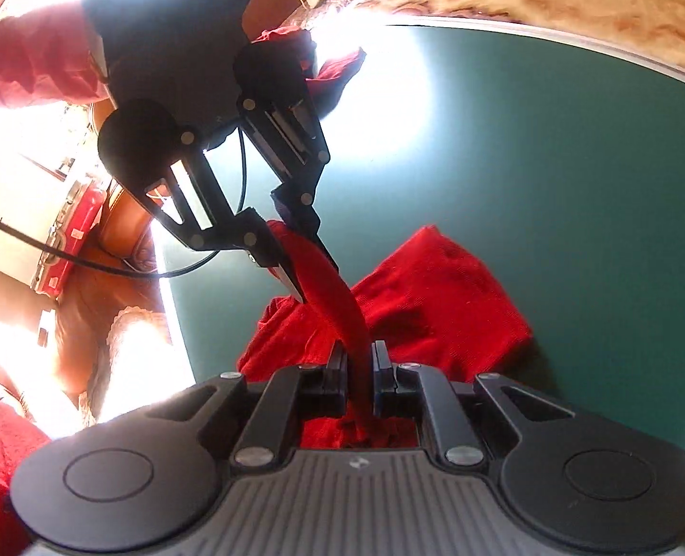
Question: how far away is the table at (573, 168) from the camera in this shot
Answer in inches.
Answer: 8.4

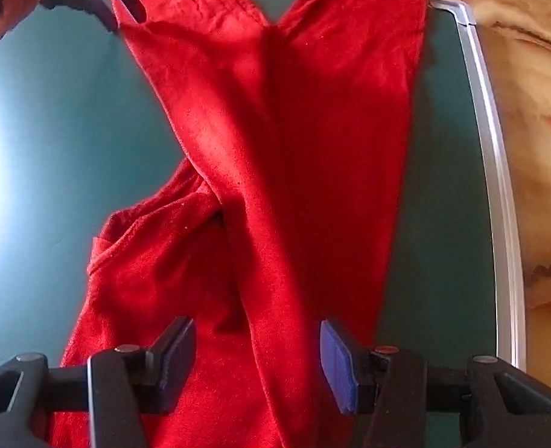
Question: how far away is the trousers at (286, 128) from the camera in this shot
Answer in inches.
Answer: 10.7

